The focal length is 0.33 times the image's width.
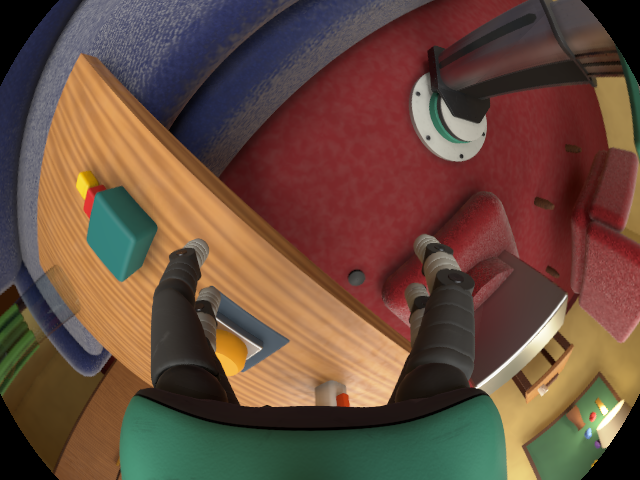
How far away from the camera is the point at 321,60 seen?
50.2cm

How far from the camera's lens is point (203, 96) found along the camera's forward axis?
1.155 feet

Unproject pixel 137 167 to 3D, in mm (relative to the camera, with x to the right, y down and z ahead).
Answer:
(-244, -97, 201)

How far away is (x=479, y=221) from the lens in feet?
2.659

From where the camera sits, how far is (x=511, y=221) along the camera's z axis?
3.330 feet

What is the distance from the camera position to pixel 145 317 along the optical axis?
29.1cm

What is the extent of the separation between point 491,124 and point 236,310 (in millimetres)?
1417

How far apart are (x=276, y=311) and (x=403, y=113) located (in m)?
0.965

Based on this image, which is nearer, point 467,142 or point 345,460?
point 345,460

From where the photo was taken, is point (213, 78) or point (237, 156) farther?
point (237, 156)

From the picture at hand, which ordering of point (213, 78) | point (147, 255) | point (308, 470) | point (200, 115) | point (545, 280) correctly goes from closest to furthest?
point (308, 470)
point (147, 255)
point (213, 78)
point (200, 115)
point (545, 280)

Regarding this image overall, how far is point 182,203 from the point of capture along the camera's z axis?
0.223 metres

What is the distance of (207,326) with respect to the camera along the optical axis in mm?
100

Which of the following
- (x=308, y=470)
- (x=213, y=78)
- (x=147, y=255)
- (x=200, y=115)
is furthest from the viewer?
(x=200, y=115)

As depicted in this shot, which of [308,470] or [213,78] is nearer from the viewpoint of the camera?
[308,470]

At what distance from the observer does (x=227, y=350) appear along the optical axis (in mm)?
246

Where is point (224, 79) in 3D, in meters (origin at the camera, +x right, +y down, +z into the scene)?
(-0.210, -0.353, 0.345)

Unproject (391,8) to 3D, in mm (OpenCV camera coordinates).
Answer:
(233, -754, 369)

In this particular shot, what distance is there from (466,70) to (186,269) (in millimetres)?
938

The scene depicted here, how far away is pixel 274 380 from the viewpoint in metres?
0.349

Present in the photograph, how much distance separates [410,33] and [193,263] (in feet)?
4.202

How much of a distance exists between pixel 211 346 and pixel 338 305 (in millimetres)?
213

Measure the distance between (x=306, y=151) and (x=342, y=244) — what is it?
46.5 cm
